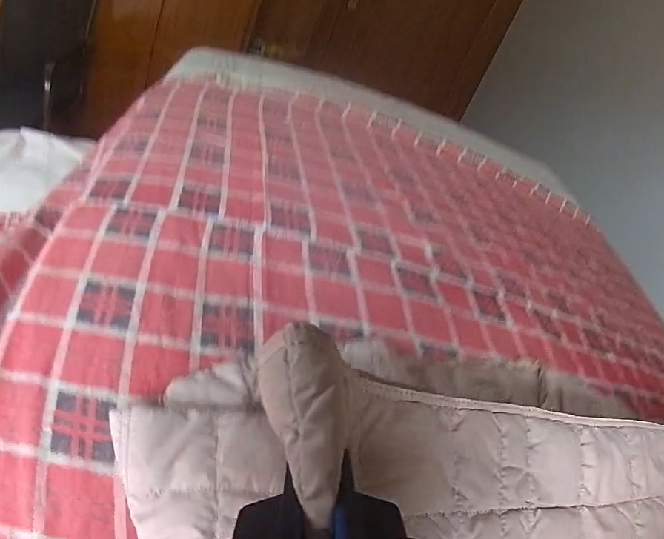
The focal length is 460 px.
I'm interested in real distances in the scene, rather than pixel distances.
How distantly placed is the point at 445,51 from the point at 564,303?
228.7 cm

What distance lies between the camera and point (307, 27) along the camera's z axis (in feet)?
6.525

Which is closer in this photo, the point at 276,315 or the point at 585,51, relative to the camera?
the point at 276,315

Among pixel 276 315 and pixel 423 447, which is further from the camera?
pixel 276 315

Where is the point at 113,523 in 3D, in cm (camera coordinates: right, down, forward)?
(-12.1, 13.6, 20.1)

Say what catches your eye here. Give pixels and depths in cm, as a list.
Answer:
- black chair [20, 43]: 137.1 cm
- red plaid bed cover [279, 213]: 47.9 cm
- beige quilted jacket [576, 494]: 25.5 cm

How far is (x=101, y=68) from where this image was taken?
5.406 ft

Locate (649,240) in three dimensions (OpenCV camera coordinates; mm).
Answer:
(1076, -147, 1279)

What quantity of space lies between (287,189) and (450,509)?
39.7 cm

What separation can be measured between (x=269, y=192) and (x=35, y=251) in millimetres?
260

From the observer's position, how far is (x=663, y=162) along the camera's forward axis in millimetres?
1246

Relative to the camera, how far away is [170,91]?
26.53 inches

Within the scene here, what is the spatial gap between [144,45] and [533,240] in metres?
1.721

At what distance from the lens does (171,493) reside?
19.9 cm

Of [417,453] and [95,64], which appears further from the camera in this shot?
[95,64]

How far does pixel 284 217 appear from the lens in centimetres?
47.6

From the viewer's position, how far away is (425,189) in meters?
0.677

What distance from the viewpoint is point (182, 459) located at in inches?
8.39
